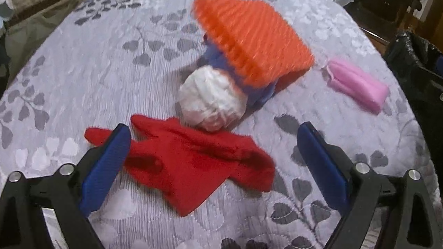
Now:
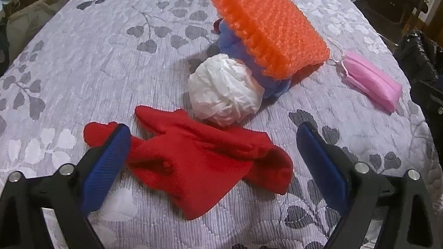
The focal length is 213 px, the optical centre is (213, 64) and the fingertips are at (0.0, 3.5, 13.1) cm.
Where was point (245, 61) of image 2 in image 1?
[229, 71]
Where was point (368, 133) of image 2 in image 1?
[353, 133]
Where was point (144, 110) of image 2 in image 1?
[139, 119]
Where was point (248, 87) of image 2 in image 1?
[231, 95]
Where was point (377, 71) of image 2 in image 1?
[362, 74]
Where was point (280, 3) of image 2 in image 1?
[262, 15]
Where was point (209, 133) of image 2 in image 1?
[198, 137]
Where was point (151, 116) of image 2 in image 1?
[146, 123]
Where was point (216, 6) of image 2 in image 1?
[200, 23]
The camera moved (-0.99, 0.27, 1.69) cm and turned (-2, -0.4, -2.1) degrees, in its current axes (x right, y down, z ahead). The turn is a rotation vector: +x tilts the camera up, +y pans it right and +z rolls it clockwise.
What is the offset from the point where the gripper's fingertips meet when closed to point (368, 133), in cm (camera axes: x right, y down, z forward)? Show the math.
Same point in image 1: (353, 133)
Lens distortion: too large to triangulate
Estimated depth ≈ 16.3 cm
Right of the camera ≈ 15.5 cm
Down from the camera ≈ 7.0 cm
From the fingertips = (right, down, depth) − fingertips = (15.5, 7.0, 16.3) − (0.0, 3.5, 13.1) = (15.5, 3.5, 3.2) cm
Would closing now pinch that exact spot? no
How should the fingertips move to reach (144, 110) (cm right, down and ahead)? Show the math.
Same point in image 1: (139, 119)
Lens distortion: small
Corrected for the turn = (139, 119) rotated by (2, 0.4, 2.1) degrees = (139, 108)
Shift in x = 139 − 144 = -5 px, too small to triangulate
Estimated depth ≈ 15.8 cm
Right of the camera ≈ -5.5 cm
Down from the camera ≈ 3.7 cm
From the fingertips = (right, down, depth) − fingertips = (-5.5, 3.7, 15.8) − (0.0, 3.5, 13.1) = (-5.5, 0.2, 2.7) cm
Would closing now pinch that exact spot? no
